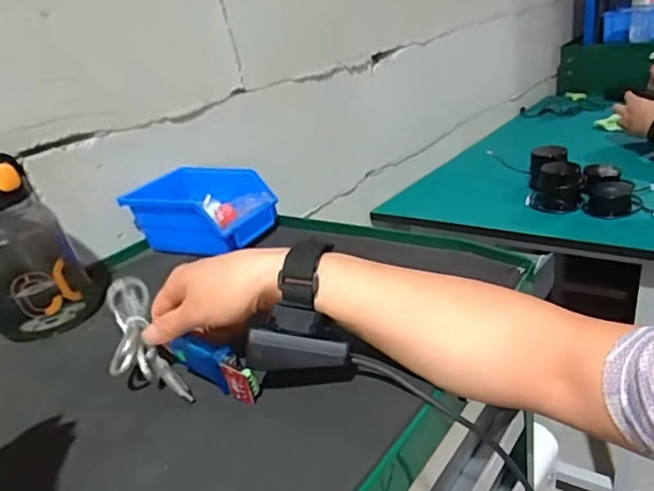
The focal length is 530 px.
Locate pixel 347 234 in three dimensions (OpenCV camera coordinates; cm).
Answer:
(2.8, -1.0, 63.8)

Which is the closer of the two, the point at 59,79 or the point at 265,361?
the point at 265,361

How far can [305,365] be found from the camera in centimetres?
37.1

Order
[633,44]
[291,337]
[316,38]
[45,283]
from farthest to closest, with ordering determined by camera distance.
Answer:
[633,44], [316,38], [45,283], [291,337]

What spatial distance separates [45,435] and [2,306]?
20.7 centimetres

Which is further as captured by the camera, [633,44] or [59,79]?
[633,44]

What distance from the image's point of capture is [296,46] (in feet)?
3.99

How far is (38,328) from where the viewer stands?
0.58 metres

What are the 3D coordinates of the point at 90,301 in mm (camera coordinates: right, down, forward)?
(-234, 63, 600)

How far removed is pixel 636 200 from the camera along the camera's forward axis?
855 mm

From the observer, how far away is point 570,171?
0.88 metres

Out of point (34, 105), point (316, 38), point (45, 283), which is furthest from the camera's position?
point (316, 38)

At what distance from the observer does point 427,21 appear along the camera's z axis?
129.1cm

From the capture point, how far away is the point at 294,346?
1.219 ft

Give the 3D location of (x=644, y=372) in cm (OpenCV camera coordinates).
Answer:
(18.3, 7.2, 26.9)

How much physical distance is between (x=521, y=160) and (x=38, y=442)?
93.3 centimetres

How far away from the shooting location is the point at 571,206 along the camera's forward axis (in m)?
0.88

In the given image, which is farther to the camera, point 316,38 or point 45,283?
point 316,38

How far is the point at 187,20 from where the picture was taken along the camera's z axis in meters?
0.78

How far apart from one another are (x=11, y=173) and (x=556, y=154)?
2.748 ft

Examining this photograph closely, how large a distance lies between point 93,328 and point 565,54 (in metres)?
1.58

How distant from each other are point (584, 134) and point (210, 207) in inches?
38.46

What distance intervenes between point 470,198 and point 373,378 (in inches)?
26.89
